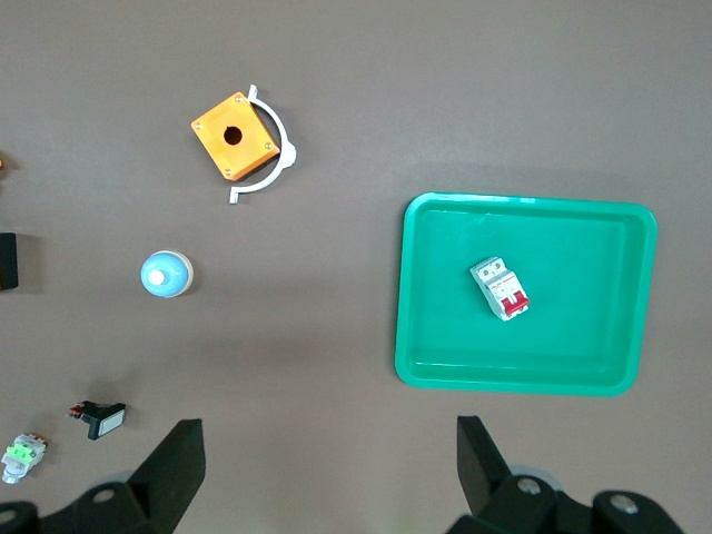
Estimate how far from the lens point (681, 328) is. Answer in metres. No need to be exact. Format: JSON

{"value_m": 0.60}

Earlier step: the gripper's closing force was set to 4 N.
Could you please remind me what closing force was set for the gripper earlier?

The gripper's closing force was set to 4 N.

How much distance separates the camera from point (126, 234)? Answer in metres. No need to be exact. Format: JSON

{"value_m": 0.58}

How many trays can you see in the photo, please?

There is one tray in the photo.

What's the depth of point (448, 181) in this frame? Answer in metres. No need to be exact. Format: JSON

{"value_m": 0.58}

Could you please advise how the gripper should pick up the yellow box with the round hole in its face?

Please grip the yellow box by two opposite sides, keeping the fingers clear of the curved white piece beside it.

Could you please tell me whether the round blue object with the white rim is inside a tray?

No, the round blue object is resting directly on the grey surface.

